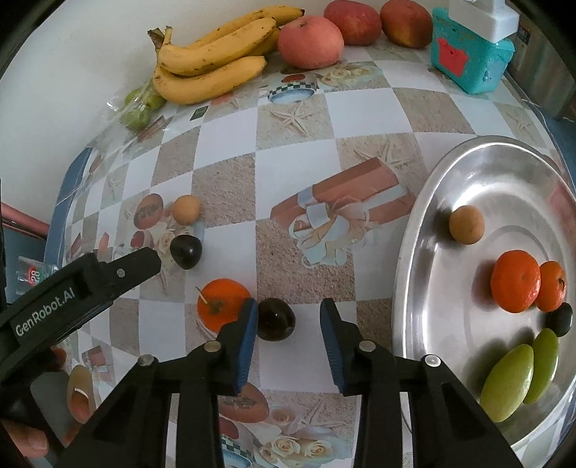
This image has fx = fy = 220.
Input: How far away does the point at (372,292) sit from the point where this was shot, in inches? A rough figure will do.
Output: 5
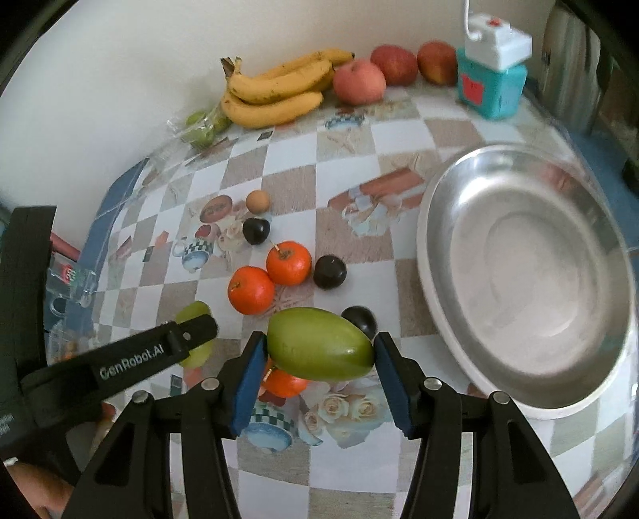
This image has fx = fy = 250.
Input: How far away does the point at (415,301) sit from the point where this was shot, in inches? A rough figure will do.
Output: 7
